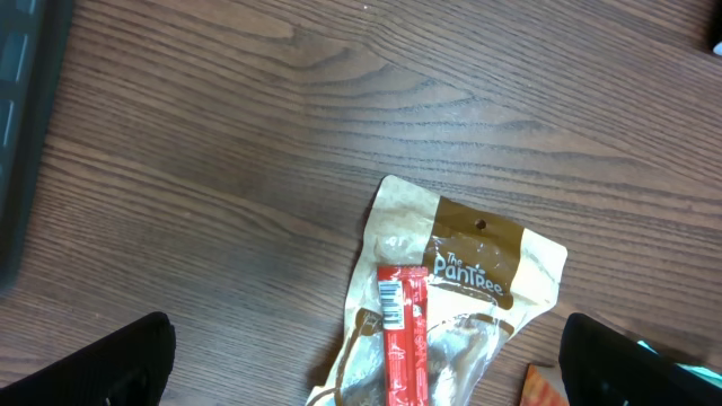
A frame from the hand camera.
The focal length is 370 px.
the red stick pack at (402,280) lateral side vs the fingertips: Right
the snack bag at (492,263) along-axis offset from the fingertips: 5.6 inches
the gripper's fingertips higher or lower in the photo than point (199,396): Higher
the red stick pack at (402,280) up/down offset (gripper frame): Down: 3.2 inches
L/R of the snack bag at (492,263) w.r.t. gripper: Right
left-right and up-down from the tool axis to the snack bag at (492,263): Right: 3.6 inches, then down: 3.1 inches
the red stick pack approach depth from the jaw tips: 5.0 inches
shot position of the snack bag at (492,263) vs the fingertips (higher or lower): Higher
